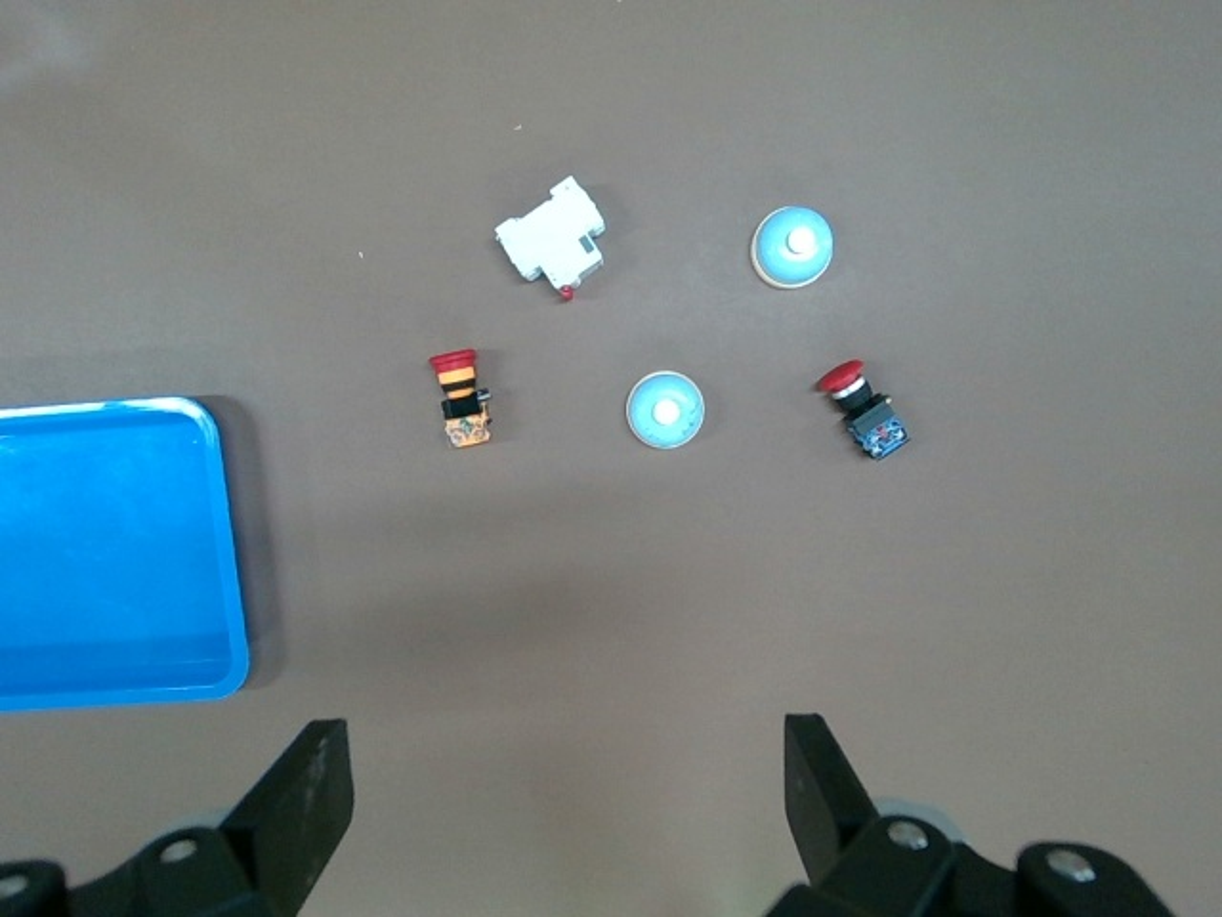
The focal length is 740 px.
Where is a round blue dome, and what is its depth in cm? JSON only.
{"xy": [791, 247], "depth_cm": 57.2}
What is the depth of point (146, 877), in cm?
9.8
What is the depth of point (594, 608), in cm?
64.5
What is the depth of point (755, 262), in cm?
60.2
